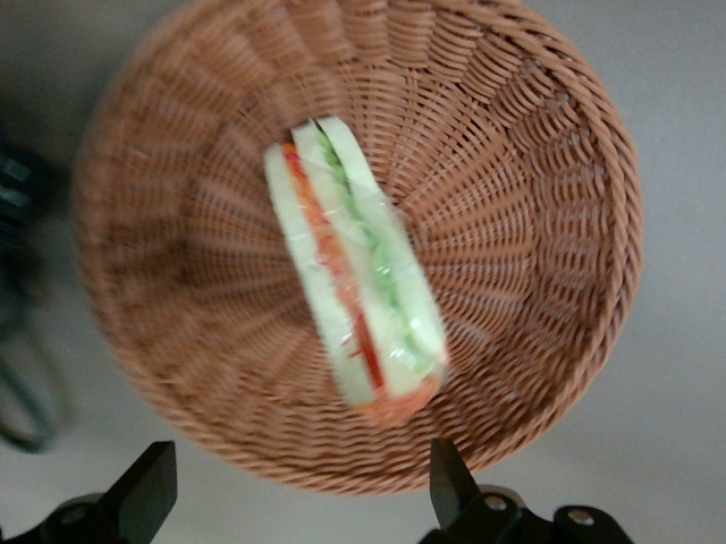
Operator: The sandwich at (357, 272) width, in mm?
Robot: 49 millimetres
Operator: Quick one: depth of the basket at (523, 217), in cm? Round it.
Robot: 26 centimetres
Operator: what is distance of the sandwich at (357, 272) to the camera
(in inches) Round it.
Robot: 7 inches
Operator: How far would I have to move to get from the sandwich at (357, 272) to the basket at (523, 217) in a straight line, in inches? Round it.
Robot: 5 inches
